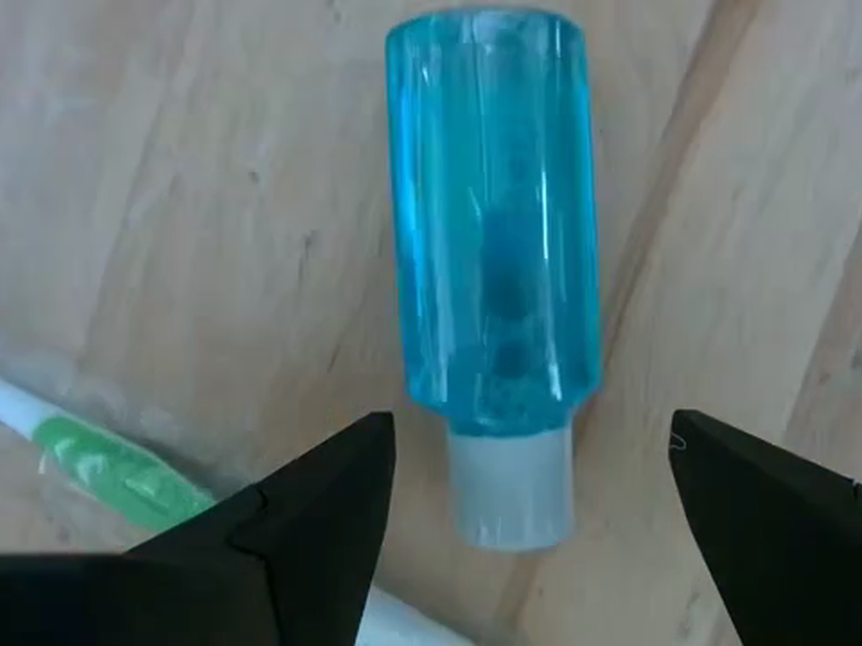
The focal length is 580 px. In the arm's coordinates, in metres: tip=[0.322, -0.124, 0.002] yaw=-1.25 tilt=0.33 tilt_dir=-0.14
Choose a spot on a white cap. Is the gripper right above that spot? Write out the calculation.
White cap: pixel (512, 481)
Spot straight below the gripper: (529, 430)
Gap right in the image ≈ -0.005 m
Gap up in the image ≈ -0.006 m
Image right, in the arm's axes = (cos(yaw), sin(yaw)) = (cos(-1.25), sin(-1.25)) = (0.315, -0.949)
Image up, in the arm's axes = (-sin(yaw), cos(yaw)) = (0.949, 0.315)
Move = gap right · image right + gap up · image up = -0.005 · (0.315, -0.949) + (-0.006) · (0.949, 0.315) = (-0.007, 0.003) m
Target = tip + move = (0.322, -0.124) + (-0.007, 0.003) = (0.315, -0.121) m
Length of the move = √((-0.007)² + 0.003²) = 0.008 m
Lined up (within 0.02 m)? 0.008 < 0.02, so yes
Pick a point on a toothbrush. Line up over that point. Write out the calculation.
Toothbrush: pixel (117, 469)
Spot straight below the gripper: (529, 430)
Gap right in the image ≈ -0.076 m
Gap up in the image ≈ -0.006 m
Image right, in the arm's axes = (cos(yaw), sin(yaw)) = (cos(-1.25), sin(-1.25)) = (0.315, -0.949)
Image up, in the arm's axes = (-sin(yaw), cos(yaw)) = (0.949, 0.315)
Move = gap right · image right + gap up · image up = -0.076 · (0.315, -0.949) + (-0.006) · (0.949, 0.315) = (-0.030, 0.070) m
Target = tip + move = (0.322, -0.124) + (-0.030, 0.070) = (0.292, -0.054) m
Length of the move = √((-0.030)² + 0.070²) = 0.076 m
Lined up to begin with (within 0.02 m)? 0.076 ≥ 0.02, so no
